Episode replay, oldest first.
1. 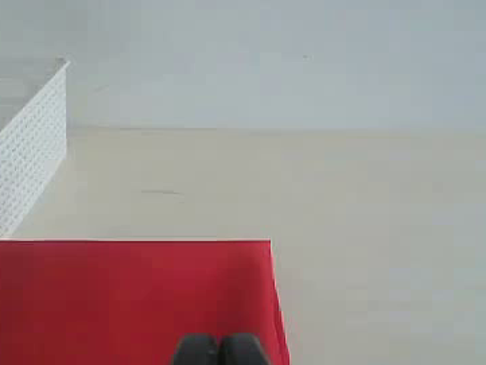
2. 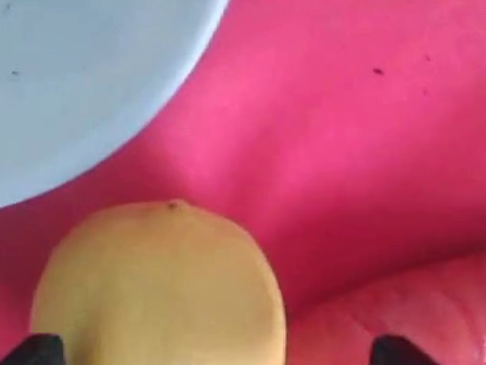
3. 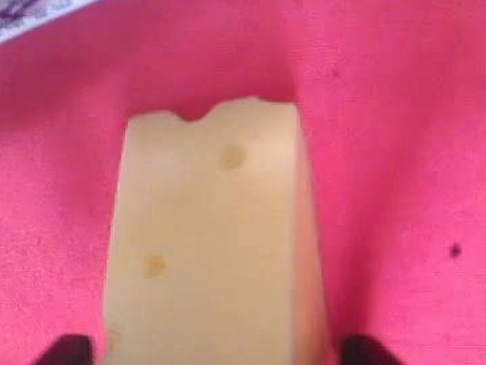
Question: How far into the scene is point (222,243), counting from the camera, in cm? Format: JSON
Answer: {"value_cm": 10.8}

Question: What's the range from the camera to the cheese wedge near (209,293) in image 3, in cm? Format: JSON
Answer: {"value_cm": 10.6}

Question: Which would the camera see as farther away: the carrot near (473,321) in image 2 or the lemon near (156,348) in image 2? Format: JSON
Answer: {"value": "carrot"}

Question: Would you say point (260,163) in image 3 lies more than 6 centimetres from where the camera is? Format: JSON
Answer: {"value": true}

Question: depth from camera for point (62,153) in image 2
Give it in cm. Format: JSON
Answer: {"value_cm": 12.3}

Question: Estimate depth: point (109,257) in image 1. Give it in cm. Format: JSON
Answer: {"value_cm": 46.5}

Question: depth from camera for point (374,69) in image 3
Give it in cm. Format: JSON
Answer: {"value_cm": 11.2}

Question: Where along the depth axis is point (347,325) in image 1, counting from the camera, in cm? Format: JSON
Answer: {"value_cm": 43.3}

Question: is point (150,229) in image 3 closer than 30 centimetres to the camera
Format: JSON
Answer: {"value": true}

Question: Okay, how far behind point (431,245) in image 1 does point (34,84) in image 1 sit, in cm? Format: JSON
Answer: {"value_cm": 10.5}

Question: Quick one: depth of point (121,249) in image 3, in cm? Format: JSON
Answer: {"value_cm": 11.3}

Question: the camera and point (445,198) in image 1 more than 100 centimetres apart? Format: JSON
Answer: {"value": false}

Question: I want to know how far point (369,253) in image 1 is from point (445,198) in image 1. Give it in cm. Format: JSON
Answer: {"value_cm": 11.7}

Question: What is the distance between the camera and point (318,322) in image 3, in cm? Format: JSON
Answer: {"value_cm": 11.7}

